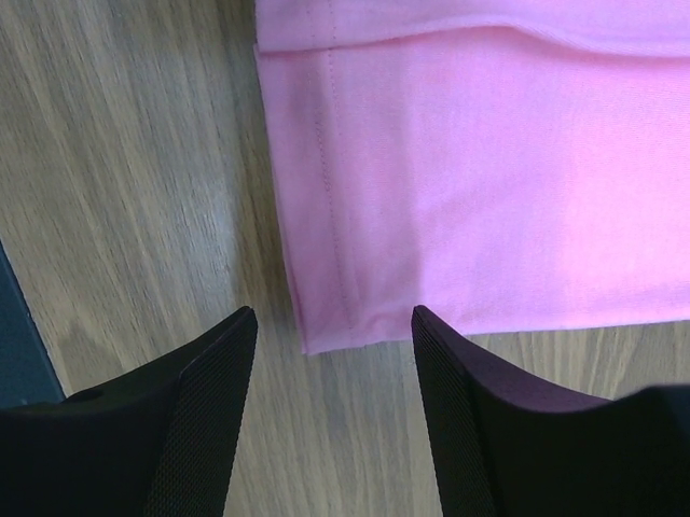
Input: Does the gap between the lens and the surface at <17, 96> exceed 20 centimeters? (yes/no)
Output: No
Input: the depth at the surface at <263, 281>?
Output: Around 16.2 centimeters
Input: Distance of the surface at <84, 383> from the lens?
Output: Around 17.5 centimeters
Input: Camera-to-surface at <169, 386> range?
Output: Around 8.2 centimeters
